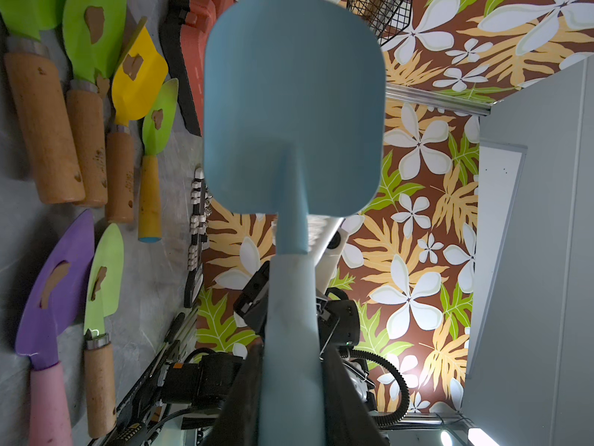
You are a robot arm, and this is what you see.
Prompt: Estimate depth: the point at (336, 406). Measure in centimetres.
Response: 6.8cm, roughly.

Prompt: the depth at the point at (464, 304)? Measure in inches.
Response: I'd estimate 35.1in.

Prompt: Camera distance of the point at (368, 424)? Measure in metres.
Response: Approximately 0.062m.

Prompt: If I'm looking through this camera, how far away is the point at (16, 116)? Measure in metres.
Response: It's about 0.149m away.

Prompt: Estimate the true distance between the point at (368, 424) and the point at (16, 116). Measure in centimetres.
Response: It comes to 23.5cm.

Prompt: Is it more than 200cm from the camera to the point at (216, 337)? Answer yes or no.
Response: No

